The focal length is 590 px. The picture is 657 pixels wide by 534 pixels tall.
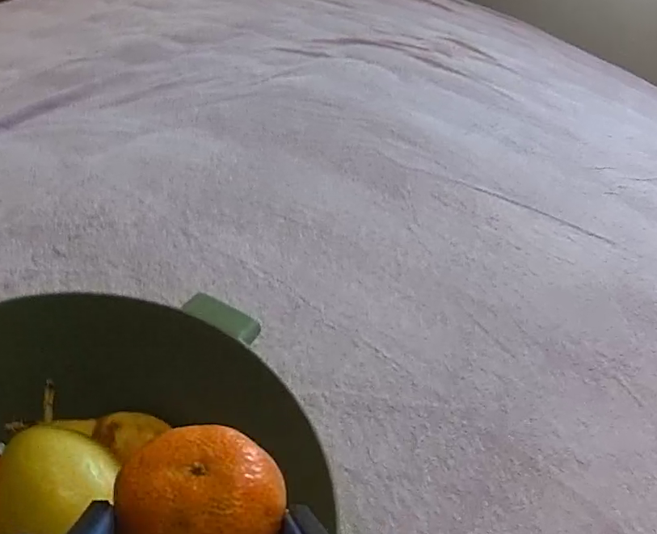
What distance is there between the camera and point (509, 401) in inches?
13.74

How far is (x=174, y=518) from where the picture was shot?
119mm

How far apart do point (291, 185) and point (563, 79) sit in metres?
0.726

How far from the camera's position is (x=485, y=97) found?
788mm

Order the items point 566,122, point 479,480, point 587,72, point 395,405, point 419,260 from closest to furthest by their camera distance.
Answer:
1. point 479,480
2. point 395,405
3. point 419,260
4. point 566,122
5. point 587,72

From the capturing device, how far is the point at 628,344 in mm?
420

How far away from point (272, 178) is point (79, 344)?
0.283 metres

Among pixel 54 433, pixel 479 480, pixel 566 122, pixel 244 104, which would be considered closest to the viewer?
pixel 54 433

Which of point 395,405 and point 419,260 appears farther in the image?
point 419,260

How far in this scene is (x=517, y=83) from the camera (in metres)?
0.885

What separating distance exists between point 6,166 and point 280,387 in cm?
36.9

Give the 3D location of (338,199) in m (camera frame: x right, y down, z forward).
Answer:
(0.009, -0.054, 0.492)

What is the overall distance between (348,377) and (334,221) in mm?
160

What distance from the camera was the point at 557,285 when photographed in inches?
18.13

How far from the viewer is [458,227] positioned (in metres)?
0.496

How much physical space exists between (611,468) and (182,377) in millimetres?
255

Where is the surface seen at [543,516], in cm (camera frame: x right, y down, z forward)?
(11.9, 12.4, 28.7)

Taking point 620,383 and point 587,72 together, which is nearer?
point 620,383

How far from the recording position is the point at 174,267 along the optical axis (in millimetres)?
385

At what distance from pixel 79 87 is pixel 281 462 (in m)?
0.540

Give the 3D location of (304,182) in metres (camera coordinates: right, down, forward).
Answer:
(-0.019, -0.071, 0.505)

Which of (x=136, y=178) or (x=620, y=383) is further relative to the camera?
(x=136, y=178)

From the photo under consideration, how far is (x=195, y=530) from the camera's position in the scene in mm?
119
